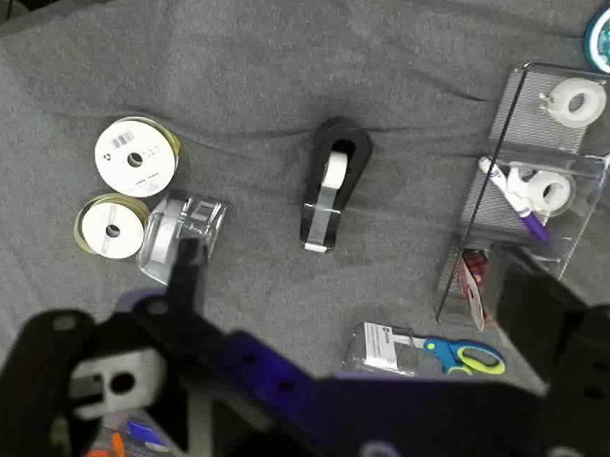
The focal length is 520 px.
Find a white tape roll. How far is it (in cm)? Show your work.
Location: (562, 102)
Edges: (564, 80), (589, 124)
Apparent size = √((589 - 564)² + (124 - 80)²) = 51 px
True size ≈ 6.3 cm
Depth = focal length · true size / apparent size = 520 · 6.3 / 51 = 64.2 cm
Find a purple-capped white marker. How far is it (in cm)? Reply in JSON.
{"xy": [513, 199], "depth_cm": 65.7}
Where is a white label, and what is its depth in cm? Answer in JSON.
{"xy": [380, 347], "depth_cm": 70.1}
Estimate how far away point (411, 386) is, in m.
0.095
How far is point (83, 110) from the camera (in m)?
0.656
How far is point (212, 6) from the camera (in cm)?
59.9
